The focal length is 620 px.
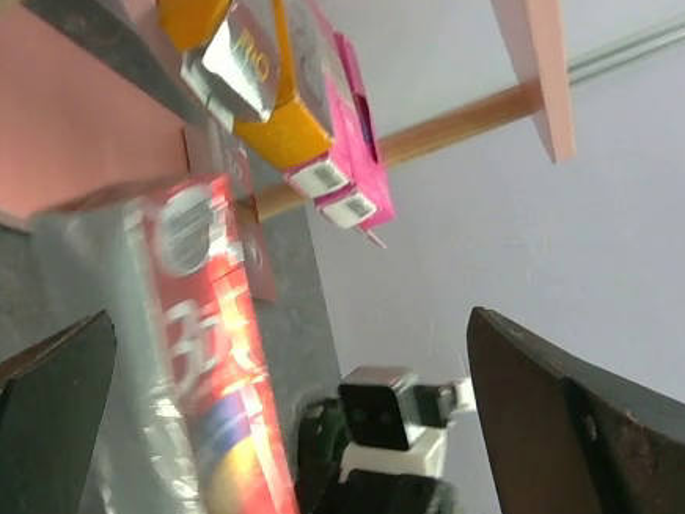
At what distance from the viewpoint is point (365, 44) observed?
30.38 inches

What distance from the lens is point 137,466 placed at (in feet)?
0.621

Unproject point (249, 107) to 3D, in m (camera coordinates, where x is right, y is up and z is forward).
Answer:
(-0.043, 0.068, 0.276)

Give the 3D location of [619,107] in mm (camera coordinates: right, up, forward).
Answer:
(387, 209, 885)

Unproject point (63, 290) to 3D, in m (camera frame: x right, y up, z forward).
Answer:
(-0.083, -0.010, 0.178)

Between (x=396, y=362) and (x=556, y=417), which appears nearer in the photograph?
(x=556, y=417)

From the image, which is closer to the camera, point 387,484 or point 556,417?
point 556,417

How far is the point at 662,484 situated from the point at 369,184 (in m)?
0.341

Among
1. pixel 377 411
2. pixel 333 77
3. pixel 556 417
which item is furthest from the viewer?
pixel 333 77

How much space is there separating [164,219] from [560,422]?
129mm

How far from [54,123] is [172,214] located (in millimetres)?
303

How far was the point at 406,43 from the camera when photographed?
78.7cm

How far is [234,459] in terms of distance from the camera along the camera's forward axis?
0.704 feet

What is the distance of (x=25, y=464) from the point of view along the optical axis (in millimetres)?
98

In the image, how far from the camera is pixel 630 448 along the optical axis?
81mm

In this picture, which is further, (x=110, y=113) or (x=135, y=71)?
(x=135, y=71)

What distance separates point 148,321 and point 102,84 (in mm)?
398

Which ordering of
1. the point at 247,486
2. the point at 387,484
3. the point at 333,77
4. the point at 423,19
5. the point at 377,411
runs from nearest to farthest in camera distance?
the point at 247,486 < the point at 387,484 < the point at 377,411 < the point at 333,77 < the point at 423,19

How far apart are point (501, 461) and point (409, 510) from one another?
182mm

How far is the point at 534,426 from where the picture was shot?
110mm

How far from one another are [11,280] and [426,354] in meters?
0.615

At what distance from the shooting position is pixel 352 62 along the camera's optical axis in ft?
1.639

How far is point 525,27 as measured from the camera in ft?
1.093
